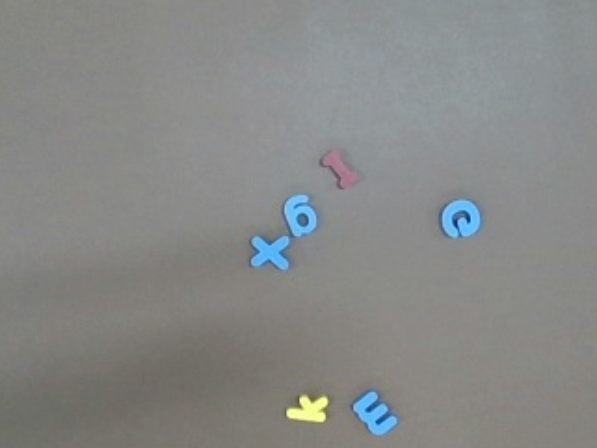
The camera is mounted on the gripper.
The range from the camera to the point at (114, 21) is 58.5 centimetres.
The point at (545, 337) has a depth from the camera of 61.8 centimetres.
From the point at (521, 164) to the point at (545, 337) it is 15.0 centimetres.
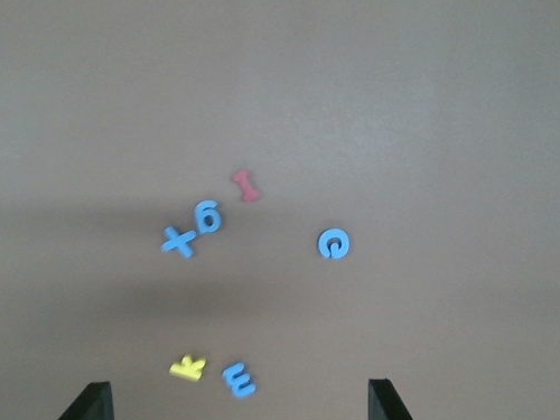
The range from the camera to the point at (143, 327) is 46.2 centimetres.
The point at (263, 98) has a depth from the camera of 44.2 centimetres.
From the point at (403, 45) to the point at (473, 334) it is 31.4 centimetres.
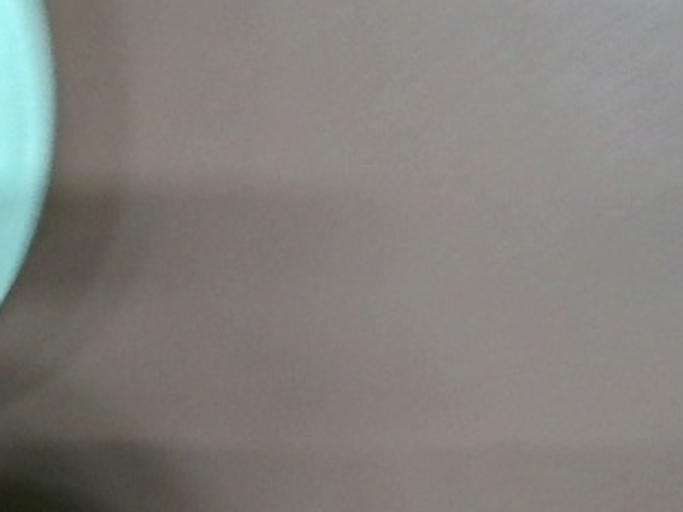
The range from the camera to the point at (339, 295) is 24.7 centimetres.
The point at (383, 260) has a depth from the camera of 24.4 centimetres.
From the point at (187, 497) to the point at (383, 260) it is 9.5 centimetres.
